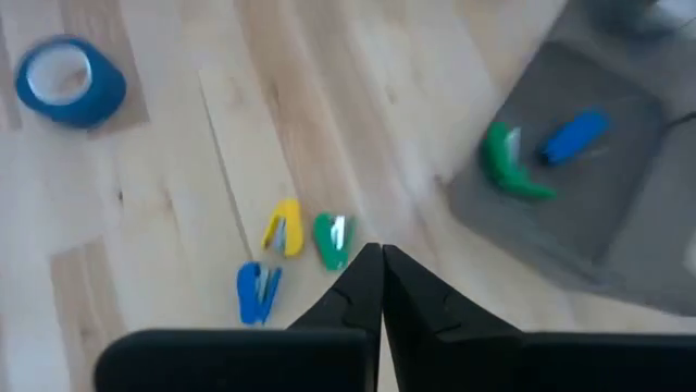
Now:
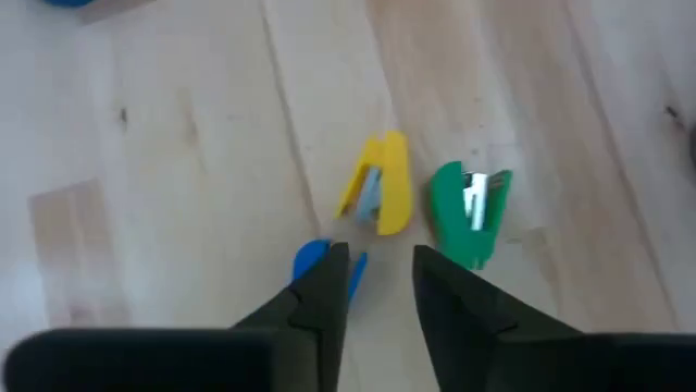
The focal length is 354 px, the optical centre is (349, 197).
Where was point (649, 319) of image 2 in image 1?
hidden
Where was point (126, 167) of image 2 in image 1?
[122, 229]
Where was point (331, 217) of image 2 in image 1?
[258, 248]
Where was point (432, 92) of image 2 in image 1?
[314, 174]
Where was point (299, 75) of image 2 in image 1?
[236, 167]
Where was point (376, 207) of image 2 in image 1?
[283, 240]
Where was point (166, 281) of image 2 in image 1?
[152, 301]
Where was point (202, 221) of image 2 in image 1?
[176, 260]
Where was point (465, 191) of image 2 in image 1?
[331, 227]
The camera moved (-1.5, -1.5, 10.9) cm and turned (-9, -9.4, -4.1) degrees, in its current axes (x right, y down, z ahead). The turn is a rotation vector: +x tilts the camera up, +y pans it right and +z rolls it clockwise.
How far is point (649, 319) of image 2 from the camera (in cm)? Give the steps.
In image 1: hidden, so can't triangulate
Depth ≈ 13.1 cm
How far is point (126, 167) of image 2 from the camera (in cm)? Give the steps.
In image 1: (122, 229)
Lens distortion: small
Corrected for the turn = (122, 229) rotated by (9, 9.4, 4.1) degrees = (197, 160)
Disparity in x = 197 − 126 = 71 px
Pixels from centre = 197 − 349 = -152 px
Depth = (focal length × move right − pixels from centre × move ahead) / disparity = (354 × (-1.5) − (-152) × 10.9) / 71 = (-531 − (-1656.8)) / 71 = 1125.8 / 71 = 15.9 cm
